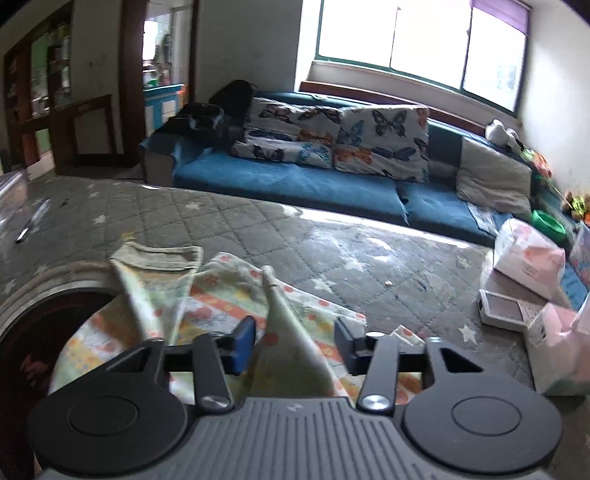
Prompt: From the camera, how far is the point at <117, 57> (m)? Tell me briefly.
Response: Approximately 1.56 m.

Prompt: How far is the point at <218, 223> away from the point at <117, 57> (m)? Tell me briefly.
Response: roughly 2.58 m

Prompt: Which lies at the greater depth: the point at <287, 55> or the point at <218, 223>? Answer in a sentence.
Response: The point at <287, 55>, it's more distant.

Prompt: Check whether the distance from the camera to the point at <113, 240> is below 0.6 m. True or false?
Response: true

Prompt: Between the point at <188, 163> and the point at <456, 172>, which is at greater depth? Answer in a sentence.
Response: The point at <456, 172> lies farther out.

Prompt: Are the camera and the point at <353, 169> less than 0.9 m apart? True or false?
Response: false

